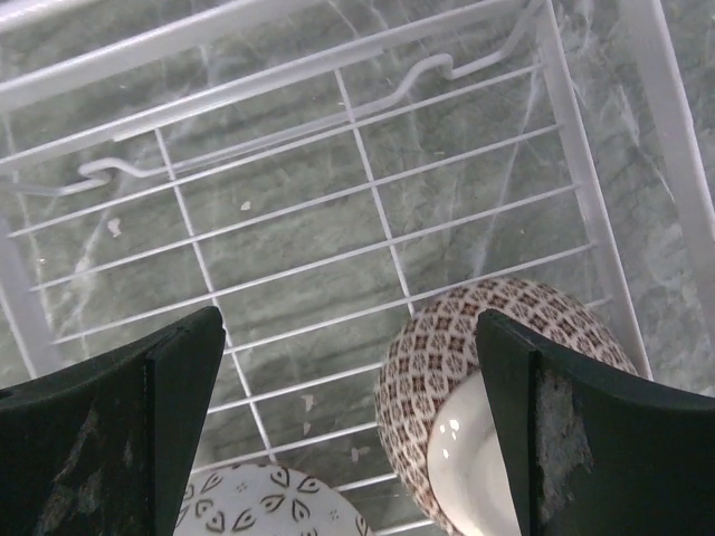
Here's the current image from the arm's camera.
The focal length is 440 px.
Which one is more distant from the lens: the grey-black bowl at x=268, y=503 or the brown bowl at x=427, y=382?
It's the grey-black bowl.
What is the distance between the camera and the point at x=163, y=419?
Looks like 0.102 meters.
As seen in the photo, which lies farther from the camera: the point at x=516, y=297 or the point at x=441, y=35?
The point at x=441, y=35 sits farther back.
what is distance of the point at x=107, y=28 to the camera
Looks like 0.234 meters.
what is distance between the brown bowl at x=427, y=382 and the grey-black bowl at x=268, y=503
Close to 0.088 meters.
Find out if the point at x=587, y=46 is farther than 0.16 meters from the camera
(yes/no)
yes
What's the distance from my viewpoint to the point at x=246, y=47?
Depth: 0.232 meters.
